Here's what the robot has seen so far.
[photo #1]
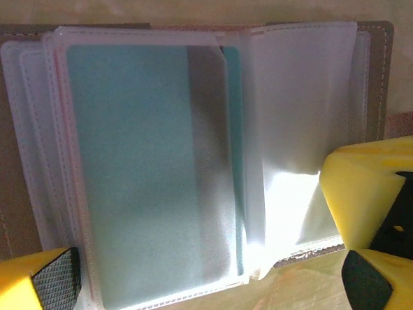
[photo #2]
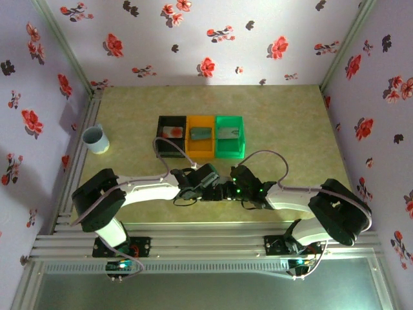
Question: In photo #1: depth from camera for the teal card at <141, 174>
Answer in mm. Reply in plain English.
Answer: It's roughly 93 millimetres from the lens.

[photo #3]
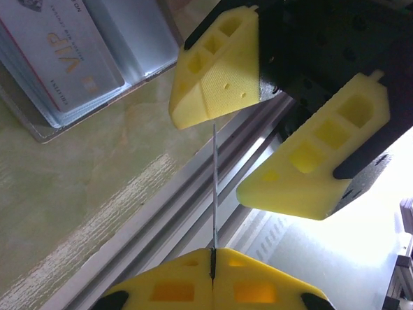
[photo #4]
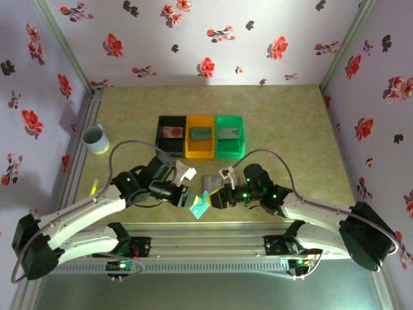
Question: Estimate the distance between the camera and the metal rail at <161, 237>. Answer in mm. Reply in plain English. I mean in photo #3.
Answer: About 251 millimetres from the camera.

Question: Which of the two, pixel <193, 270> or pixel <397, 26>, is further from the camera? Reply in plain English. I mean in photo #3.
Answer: Pixel <397, 26> lies farther out.

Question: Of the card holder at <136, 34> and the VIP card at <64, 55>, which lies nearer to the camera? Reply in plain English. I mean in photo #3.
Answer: I'd say the VIP card.

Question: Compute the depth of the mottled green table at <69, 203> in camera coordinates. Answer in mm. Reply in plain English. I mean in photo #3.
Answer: Maybe 201 millimetres.

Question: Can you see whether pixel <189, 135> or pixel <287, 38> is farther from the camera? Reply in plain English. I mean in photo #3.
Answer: Pixel <189, 135> is further away.

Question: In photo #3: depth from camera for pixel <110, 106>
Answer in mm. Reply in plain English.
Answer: 223 millimetres or so.

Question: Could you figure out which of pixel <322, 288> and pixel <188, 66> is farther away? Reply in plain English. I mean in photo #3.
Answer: Pixel <322, 288> sits farther back.

